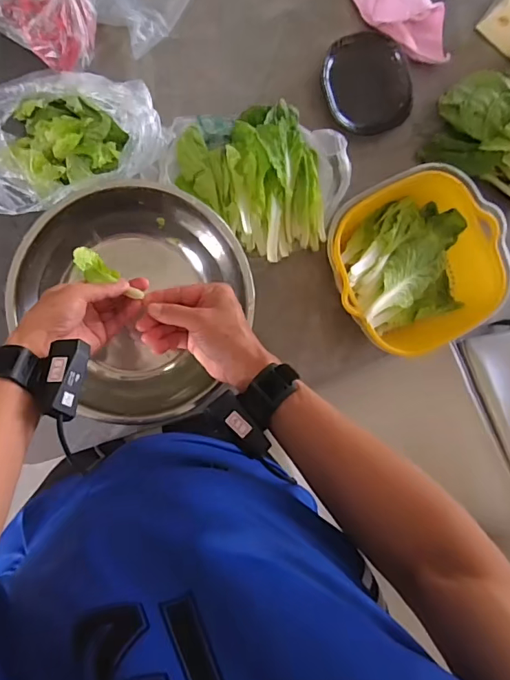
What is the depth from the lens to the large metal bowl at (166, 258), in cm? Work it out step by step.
Edge pixels: (3, 302), (255, 302)
Actual size parallel to the image plane ≈ 34.0 cm
Size in the image = 255 - 3 = 252 px
Focal length ≈ 470 px
Depth = focal length × actual size / size in the image = 470 × 34.0 / 252 = 63.4 cm
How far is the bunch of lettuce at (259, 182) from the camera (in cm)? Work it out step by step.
Edge pixels: (276, 102), (276, 262)
Actual size parallel to the image plane ≈ 22.3 cm
Size in the image = 262 - 102 = 160 px
Depth = focal length × actual size / size in the image = 470 × 22.3 / 160 = 65.5 cm
